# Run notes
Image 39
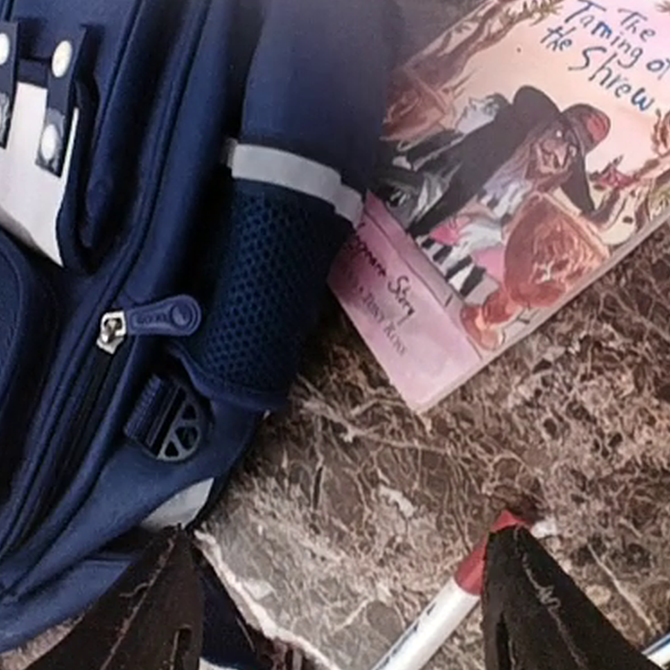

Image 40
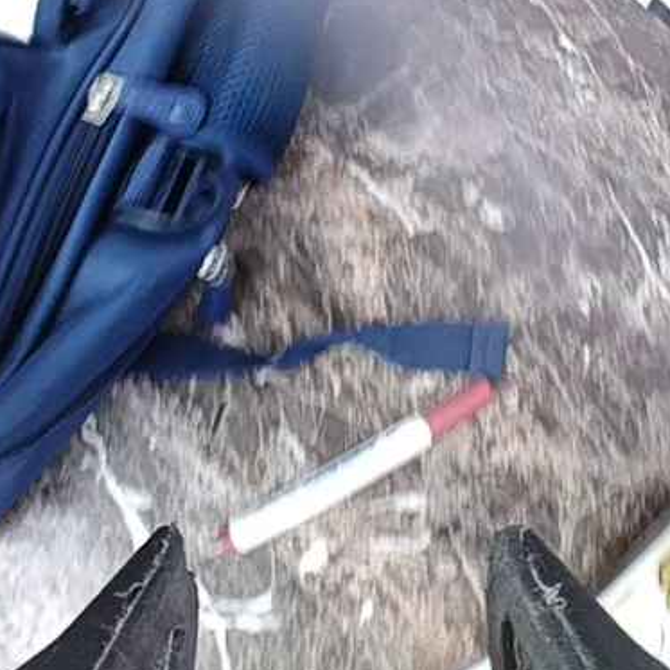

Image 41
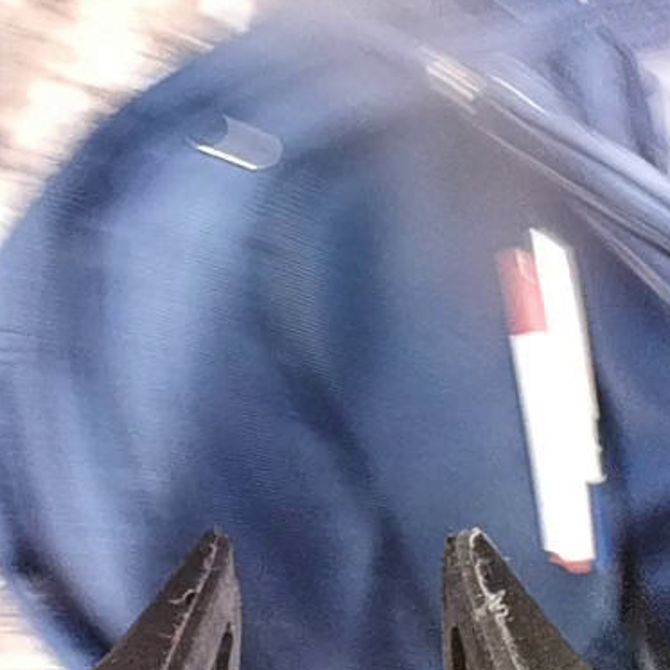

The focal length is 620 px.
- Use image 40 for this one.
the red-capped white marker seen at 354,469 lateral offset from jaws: right 0.4 centimetres
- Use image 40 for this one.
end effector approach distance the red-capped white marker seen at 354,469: 10.6 centimetres
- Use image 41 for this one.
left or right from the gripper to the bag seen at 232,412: left
